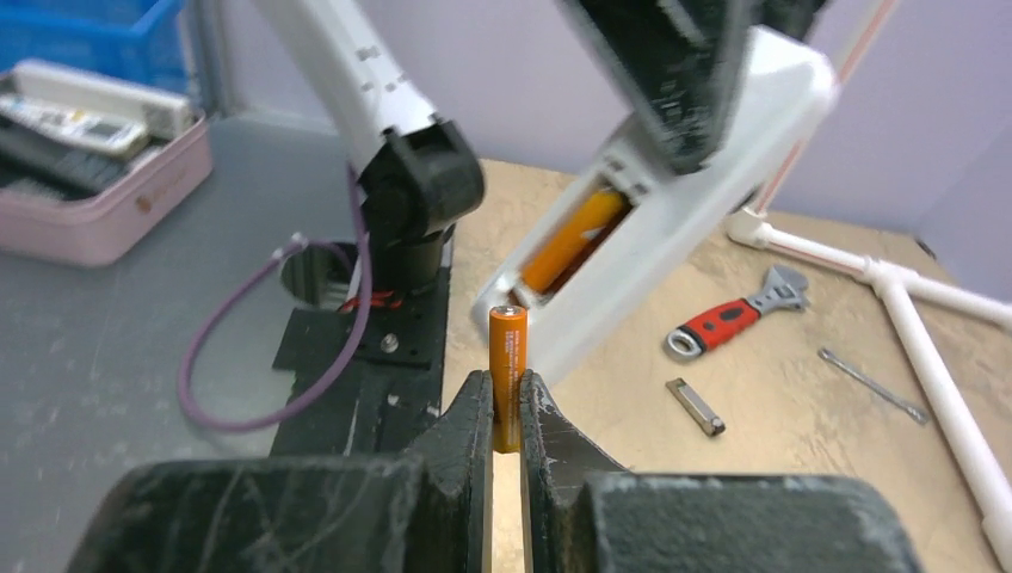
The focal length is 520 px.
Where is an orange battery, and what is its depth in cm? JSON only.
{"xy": [605, 205], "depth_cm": 16.4}
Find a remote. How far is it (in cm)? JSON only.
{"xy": [79, 170], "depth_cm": 43.5}
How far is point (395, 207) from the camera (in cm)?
37.4
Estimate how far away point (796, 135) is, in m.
0.141
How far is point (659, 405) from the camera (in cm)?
43.4
